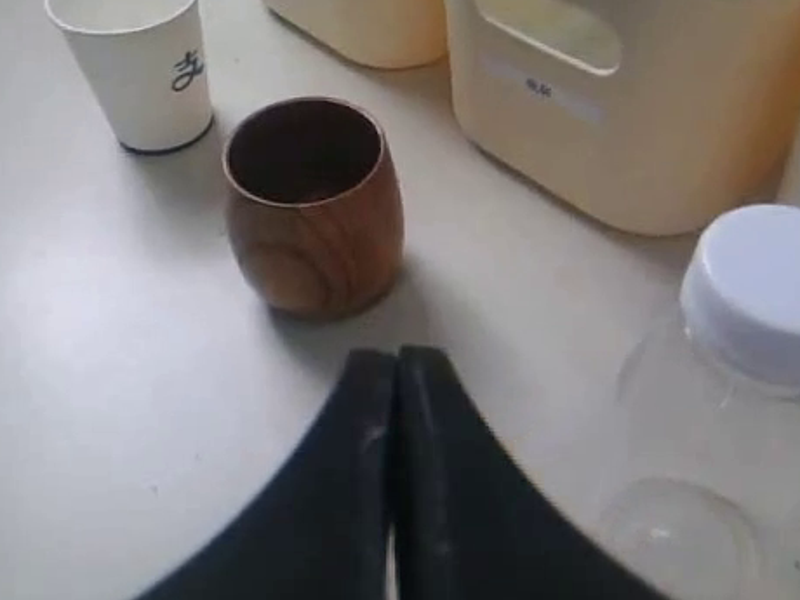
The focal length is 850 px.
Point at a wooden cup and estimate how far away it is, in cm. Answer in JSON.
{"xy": [313, 207], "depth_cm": 31.6}
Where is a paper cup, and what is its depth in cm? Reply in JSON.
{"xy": [124, 9], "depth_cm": 45.7}
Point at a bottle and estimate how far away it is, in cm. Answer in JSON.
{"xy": [740, 418], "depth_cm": 20.4}
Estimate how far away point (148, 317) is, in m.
0.381
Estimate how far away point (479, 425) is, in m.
0.095
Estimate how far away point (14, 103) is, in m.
0.496
